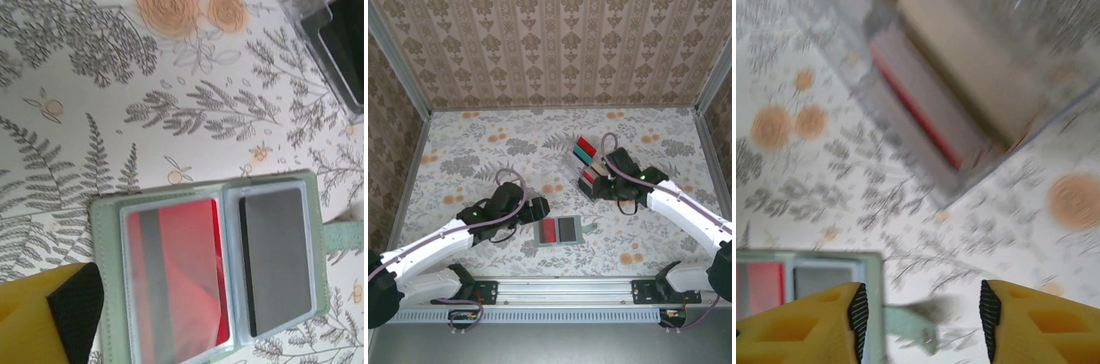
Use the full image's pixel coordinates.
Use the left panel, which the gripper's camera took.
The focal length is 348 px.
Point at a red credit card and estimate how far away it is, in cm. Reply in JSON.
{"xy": [180, 275], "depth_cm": 19.2}
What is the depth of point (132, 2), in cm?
19.6
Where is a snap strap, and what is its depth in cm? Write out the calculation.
Location: (358, 233)
Opposite edges: (356, 220), (360, 249)
Apparent size = sqrt((360 - 356)^2 + (249 - 220)^2) = 29 px
Physical size: about 2.1 cm
Depth = focal length * physical size / apparent size = 348 * 2.1 / 29 = 25.2 cm
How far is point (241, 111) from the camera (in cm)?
23.2
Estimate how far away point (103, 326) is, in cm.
17.6
